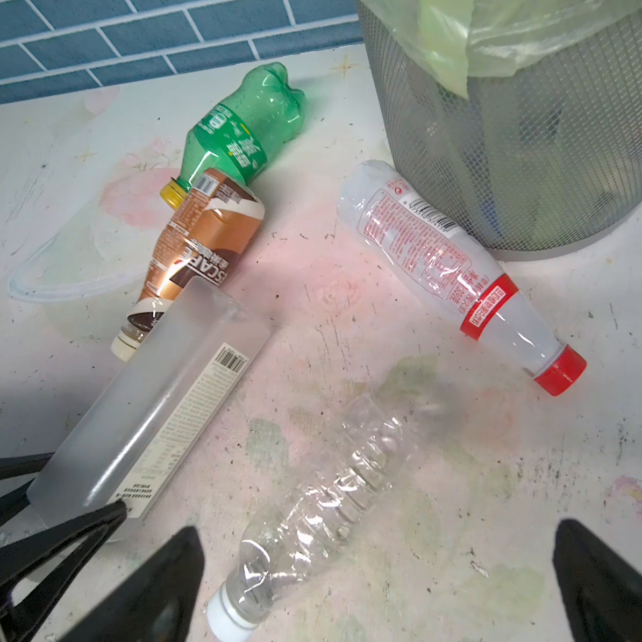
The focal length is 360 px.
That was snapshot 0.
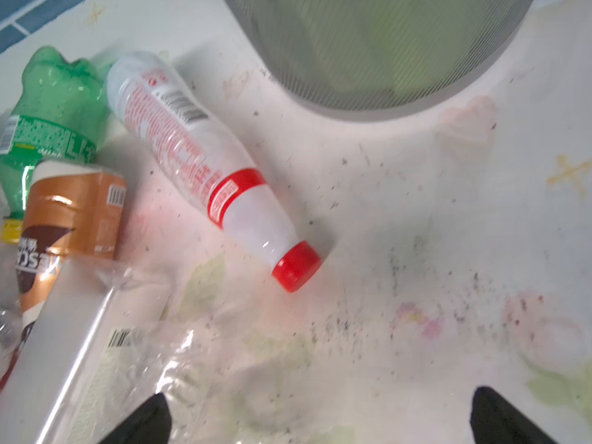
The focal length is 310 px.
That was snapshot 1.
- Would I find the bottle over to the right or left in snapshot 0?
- Right
